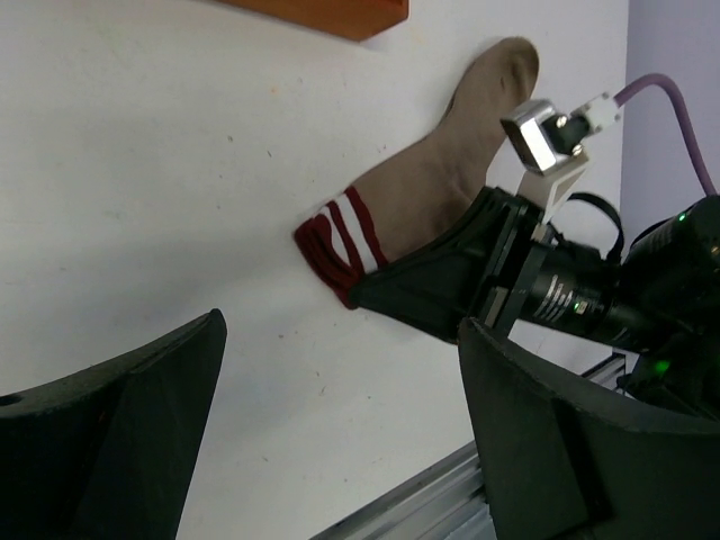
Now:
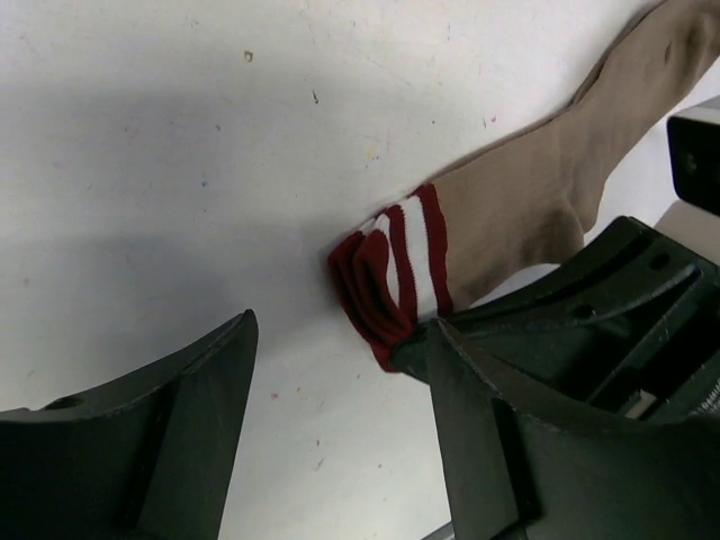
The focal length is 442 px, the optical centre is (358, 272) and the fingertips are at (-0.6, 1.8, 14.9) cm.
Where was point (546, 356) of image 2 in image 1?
[445, 282]
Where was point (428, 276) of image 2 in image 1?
[365, 243]
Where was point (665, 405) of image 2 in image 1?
[512, 293]
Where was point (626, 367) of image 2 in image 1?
[488, 276]
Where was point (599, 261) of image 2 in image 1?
[469, 215]
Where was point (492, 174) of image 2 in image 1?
[393, 176]
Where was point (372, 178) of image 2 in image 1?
[313, 192]
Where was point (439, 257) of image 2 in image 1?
[369, 231]
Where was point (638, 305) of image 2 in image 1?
[481, 232]
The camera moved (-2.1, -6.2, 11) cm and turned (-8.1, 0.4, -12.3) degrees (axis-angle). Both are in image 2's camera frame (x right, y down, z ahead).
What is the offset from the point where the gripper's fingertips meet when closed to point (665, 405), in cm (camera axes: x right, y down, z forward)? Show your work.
Match in image 1: (512, 293)
Lens distortion: small
Without the rotation = (512, 293) rotated by (8.1, -0.4, 12.3) degrees = (507, 263)
Shift in x = 507 - 665 = -158 px
Pixels from centre = 507 - 358 = 149 px
Depth = (focal length * move right - pixels from centre * move ahead) / shift = (442 * (-2.1) - 149 * 11) / (-158) = (-928.2 - 1639) / (-158) = -2567.2 / (-158) = 16.2 cm
Right of the camera ≈ 11.4 cm
Down from the camera ≈ 5.0 cm
From the fingertips = (right, down, depth) - fingertips = (11.4, 5.0, 16.2) - (-0.6, 1.8, 14.9) = (12.0, 3.2, 1.3) cm
Between the fingers? no
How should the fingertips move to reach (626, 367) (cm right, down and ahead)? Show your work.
Match in image 1: (488, 276)
Lens distortion: small
Without the rotation = (488, 276) rotated by (8.1, -0.4, 12.3) degrees = (488, 241)
Shift in x = 488 - 626 = -138 px
Pixels from centre = 488 - 358 = 130 px
Depth = (focal length * move right - pixels from centre * move ahead) / shift = (442 * (-2.1) - 130 * 11) / (-138) = (-928.2 - 1430) / (-138) = -2358.2 / (-138) = 17.1 cm
Right of the camera = (x - centre x) * depth / focal length = (626 - 358) * 17.1 / 442 = 10.4 cm
Down from the camera = (y - centre y) * depth / focal length = (367 - 272) * 17.1 / 442 = 3.7 cm
From the fingertips = (right, down, depth) - fingertips = (10.4, 3.7, 17.1) - (-0.6, 1.8, 14.9) = (11.0, 1.9, 2.2) cm
Between the fingers? no
